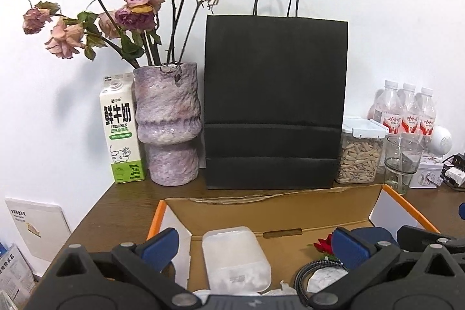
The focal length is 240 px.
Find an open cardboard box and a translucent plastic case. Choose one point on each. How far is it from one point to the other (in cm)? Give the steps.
Open cardboard box: pixel (284, 212), depth ~ 33.5 cm
Translucent plastic case: pixel (235, 261), depth ~ 24.1 cm
Difference across the image ~ 7.1 cm
Depth difference = 33.5 - 24.1 = 9.4 cm
Distance = sqrt(difference across the image**2 + depth difference**2) = sqrt(7.1**2 + 9.4**2) = 11.8 cm
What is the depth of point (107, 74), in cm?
47.5
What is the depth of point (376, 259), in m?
0.079
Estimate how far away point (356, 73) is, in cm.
50.0
